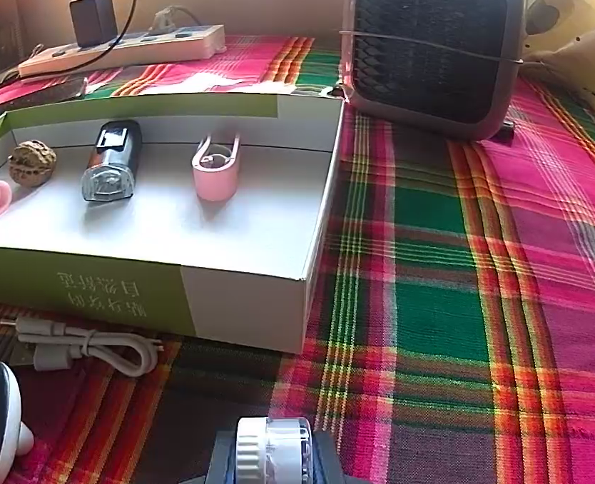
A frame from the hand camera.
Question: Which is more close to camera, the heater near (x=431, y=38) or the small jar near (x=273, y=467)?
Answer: The small jar is nearer the lens.

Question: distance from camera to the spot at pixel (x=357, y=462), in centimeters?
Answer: 11.7 cm or so.

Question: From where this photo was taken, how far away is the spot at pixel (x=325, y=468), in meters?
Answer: Depth: 0.092 m.

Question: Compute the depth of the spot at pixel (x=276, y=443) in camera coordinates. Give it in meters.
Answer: The camera is 0.098 m from the spot at pixel (x=276, y=443).

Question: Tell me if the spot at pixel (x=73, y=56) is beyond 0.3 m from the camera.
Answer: yes

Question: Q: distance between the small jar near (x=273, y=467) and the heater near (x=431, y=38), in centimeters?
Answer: It comes to 25.3 cm.

